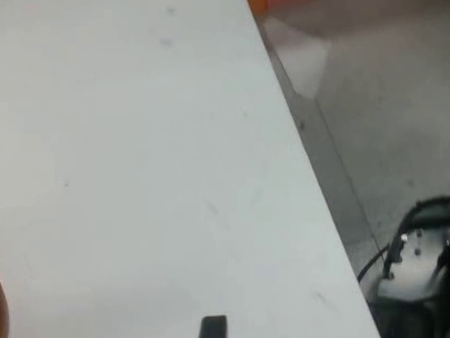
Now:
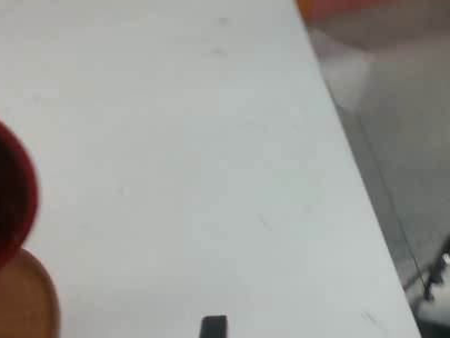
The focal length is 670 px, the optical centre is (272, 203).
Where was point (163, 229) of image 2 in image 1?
[111, 222]
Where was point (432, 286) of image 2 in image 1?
[392, 264]
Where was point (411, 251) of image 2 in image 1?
[372, 232]
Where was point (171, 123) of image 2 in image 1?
[116, 116]
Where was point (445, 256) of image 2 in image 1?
[402, 235]
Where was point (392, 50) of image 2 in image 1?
[347, 35]
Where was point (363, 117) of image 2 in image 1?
[321, 103]
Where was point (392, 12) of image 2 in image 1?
out of view
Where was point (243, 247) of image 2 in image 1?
[192, 236]
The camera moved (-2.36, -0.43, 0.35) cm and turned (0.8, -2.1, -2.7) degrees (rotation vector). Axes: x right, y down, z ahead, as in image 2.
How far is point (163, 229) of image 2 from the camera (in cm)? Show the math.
Same point in image 1: (111, 222)
Lens distortion: small
Corrected for the turn = (111, 222) rotated by (-0.8, 2.1, 2.7) degrees = (136, 224)
Disparity in x = 136 - 163 = -27 px
Pixels from centre = 136 - 272 = -136 px
Depth = (focal length * move right - pixels from centre * move ahead) / disparity = (670 * (-2.36) - (-136) * 0.35) / (-27) = (-1581.2 - (-47.6)) / (-27) = -1533.6 / (-27) = 56.8 cm
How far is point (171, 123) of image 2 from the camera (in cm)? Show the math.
Same point in image 1: (116, 116)
Lens distortion: small
Corrected for the turn = (116, 116) rotated by (-0.8, 2.1, 2.7) degrees = (146, 120)
Disparity in x = 146 - 171 = -25 px
Pixels from centre = 146 - 272 = -126 px
Depth = (focal length * move right - pixels from centre * move ahead) / disparity = (670 * (-2.36) - (-126) * 0.35) / (-25) = (-1581.2 - (-44.1)) / (-25) = -1537.1 / (-25) = 61.5 cm
